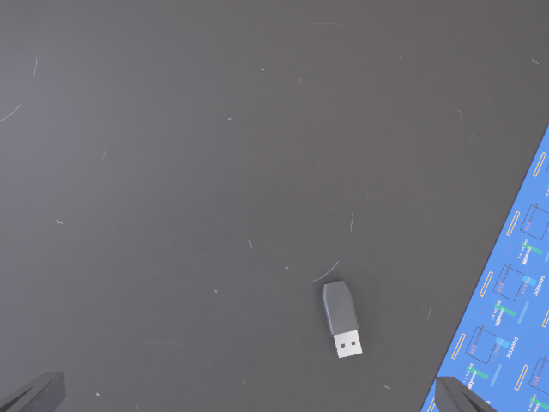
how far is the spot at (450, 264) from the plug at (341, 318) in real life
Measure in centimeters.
6.4cm.
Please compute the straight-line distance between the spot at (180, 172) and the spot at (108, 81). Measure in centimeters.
6.4cm.
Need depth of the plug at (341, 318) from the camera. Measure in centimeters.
19.9cm.
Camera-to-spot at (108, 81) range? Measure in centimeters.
21.7cm.
